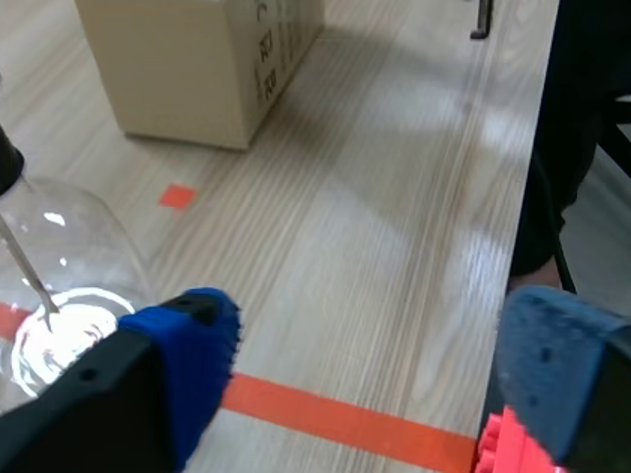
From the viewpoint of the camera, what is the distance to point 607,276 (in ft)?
3.973

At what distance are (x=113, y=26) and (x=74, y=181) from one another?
3.98 inches

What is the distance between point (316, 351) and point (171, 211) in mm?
138

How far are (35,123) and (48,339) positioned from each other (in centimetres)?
24.8

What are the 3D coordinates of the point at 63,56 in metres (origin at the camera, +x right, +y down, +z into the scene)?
(-0.206, -0.147, 0.497)

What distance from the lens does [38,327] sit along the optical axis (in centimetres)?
24.1

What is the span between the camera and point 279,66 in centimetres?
42.6

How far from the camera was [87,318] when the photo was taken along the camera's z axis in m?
0.248

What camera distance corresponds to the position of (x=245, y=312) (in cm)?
31.3

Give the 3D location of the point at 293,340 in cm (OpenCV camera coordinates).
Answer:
(-1.2, 5.3, 29.9)

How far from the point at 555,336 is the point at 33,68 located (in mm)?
488

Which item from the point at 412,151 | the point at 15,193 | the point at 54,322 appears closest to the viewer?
the point at 15,193

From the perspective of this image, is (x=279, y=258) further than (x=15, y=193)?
Yes

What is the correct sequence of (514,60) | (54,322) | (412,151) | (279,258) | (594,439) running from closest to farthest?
(594,439) < (54,322) < (279,258) < (412,151) < (514,60)

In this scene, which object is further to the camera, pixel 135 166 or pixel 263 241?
pixel 135 166

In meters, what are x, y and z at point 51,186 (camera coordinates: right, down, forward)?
(-0.108, -0.020, 0.245)

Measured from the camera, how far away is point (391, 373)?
0.926 feet

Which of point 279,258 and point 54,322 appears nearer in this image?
point 54,322

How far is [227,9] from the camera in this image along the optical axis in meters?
0.335

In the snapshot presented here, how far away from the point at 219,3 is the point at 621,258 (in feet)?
3.812

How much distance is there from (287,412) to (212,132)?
20.4 centimetres

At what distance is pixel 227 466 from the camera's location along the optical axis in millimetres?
256

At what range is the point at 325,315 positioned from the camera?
0.308 metres
